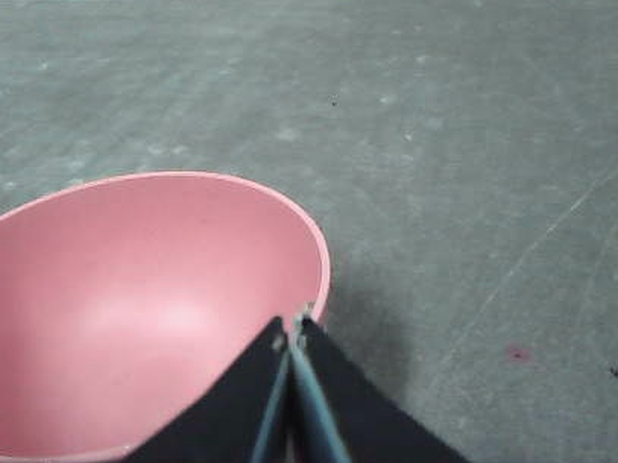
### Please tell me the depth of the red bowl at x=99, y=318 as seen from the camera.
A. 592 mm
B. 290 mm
B. 290 mm

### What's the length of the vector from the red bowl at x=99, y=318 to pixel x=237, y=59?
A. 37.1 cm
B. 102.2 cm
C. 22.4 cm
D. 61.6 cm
A. 37.1 cm

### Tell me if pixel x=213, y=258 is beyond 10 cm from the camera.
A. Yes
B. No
A. Yes

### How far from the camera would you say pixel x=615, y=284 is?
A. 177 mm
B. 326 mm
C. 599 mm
B. 326 mm

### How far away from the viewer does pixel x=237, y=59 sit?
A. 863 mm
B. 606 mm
B. 606 mm

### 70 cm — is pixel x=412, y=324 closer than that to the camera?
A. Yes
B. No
A. Yes

